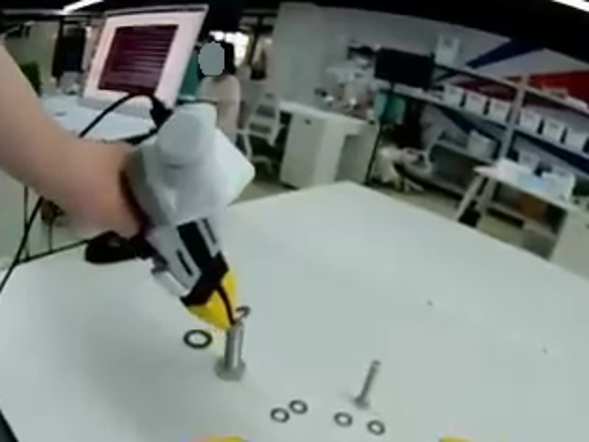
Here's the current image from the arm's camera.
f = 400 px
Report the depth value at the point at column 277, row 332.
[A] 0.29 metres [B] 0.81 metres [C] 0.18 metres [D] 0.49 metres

[D]

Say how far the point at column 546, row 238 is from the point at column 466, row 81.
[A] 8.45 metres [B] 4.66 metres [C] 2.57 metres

[C]

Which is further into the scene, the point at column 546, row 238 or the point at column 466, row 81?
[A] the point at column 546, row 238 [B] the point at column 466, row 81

[B]

